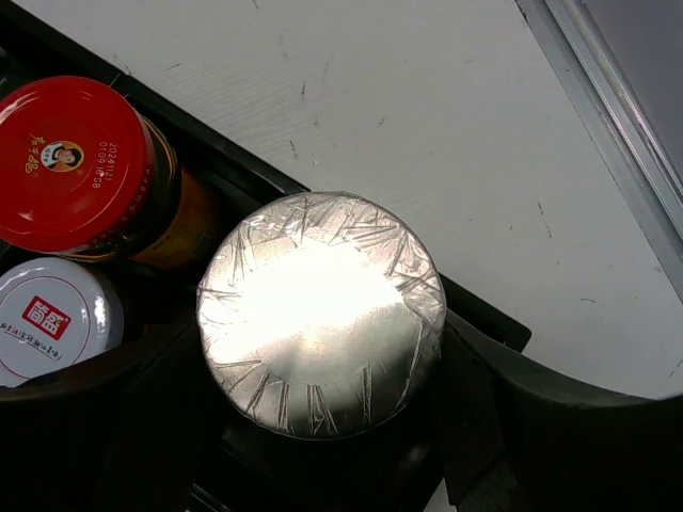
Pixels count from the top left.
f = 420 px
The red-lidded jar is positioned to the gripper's left.
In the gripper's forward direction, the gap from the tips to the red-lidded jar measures 2.8 cm.
